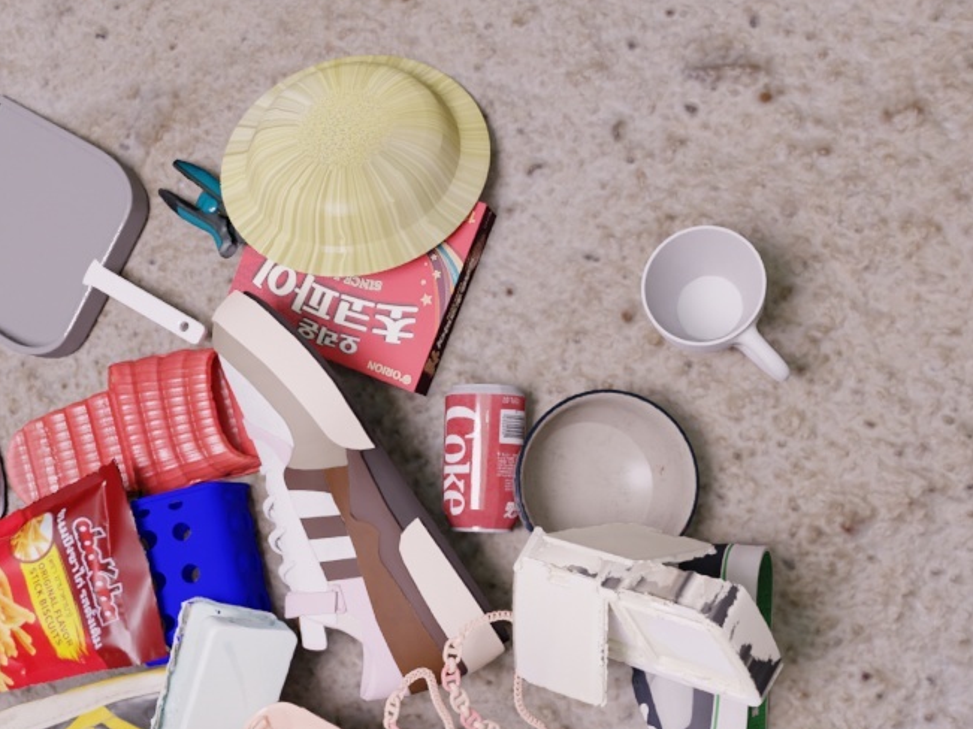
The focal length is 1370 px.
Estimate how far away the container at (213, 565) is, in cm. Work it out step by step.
Opposite edges: (133, 499), (170, 642)
Real span across the line of sight ≈ 10.4 cm
Span in pixels = √((170 - 133)² + (642 - 499)²) = 148 px
Distance from the camera = focal length × real span / span in pixels = 1370 × 10.4 / 148 = 96.3 cm
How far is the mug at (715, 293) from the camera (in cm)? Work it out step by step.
Opposite edges: (658, 245), (785, 379)
Real span across the line of sight ≈ 11.4 cm
Span in pixels = √((785 - 658)² + (379 - 245)²) = 185 px
Distance from the camera = focal length × real span / span in pixels = 1370 × 11.4 / 185 = 84.4 cm
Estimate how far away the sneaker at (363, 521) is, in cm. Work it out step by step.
Opposite edges: (213, 315), (440, 669)
Real span across the line of sight ≈ 27.8 cm
Span in pixels = √((440 - 213)² + (669 - 315)²) = 421 px
Distance from the camera = focal length × real span / span in pixels = 1370 × 27.8 / 421 = 90.5 cm
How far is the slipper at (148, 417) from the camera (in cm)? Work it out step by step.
Opposite edges: (5, 463), (243, 417)
Real span across the line of sight ≈ 17.5 cm
Span in pixels = √((243 - 5)² + (463 - 417)²) = 242 px
Distance from the camera = focal length × real span / span in pixels = 1370 × 17.5 / 242 = 99.1 cm
